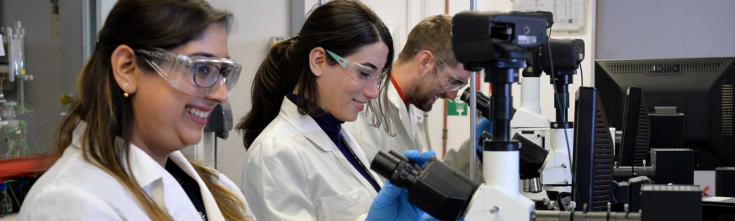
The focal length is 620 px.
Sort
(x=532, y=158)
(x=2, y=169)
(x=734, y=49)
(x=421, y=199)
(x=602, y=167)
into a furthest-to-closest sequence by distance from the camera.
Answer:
(x=734, y=49), (x=2, y=169), (x=532, y=158), (x=602, y=167), (x=421, y=199)

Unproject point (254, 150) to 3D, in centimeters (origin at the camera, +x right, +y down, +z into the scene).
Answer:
(-28, 10, 156)

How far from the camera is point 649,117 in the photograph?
1.81 m

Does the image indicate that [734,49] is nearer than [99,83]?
No

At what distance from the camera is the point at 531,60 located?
175cm

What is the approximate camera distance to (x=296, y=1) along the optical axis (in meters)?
4.43

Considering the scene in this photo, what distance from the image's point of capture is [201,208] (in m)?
1.21

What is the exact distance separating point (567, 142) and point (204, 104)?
0.63 metres

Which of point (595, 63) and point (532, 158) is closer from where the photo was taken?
point (532, 158)

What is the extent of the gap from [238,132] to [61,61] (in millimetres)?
2351

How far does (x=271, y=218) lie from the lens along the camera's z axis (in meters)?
1.49

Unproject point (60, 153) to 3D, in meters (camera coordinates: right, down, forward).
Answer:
(-0.53, 0.07, 1.08)

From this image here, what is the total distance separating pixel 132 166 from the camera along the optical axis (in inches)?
40.4

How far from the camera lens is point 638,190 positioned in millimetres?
1333

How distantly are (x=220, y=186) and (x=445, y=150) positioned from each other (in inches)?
133

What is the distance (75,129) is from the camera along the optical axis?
104 cm

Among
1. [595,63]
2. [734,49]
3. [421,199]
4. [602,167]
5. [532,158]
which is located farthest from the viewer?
[734,49]

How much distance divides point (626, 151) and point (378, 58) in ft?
2.39

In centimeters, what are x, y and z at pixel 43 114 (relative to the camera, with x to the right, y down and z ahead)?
(-188, 2, 363)

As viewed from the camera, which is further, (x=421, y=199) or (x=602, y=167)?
(x=602, y=167)

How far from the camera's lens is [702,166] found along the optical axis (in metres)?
2.03

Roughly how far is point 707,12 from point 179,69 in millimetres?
4535

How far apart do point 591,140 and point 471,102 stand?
25 cm
